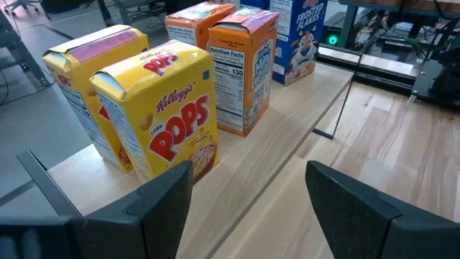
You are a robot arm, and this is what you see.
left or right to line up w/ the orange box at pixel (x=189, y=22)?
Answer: left
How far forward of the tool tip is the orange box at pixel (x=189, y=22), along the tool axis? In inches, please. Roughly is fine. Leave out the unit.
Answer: 6
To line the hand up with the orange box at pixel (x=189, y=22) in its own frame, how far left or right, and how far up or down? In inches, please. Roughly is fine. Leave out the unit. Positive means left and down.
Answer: [2, -3]
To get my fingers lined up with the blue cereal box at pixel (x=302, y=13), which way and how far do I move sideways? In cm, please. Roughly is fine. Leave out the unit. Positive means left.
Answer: -8
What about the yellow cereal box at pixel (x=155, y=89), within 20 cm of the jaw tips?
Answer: Yes.
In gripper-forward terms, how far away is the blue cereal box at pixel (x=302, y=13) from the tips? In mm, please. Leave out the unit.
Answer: 232
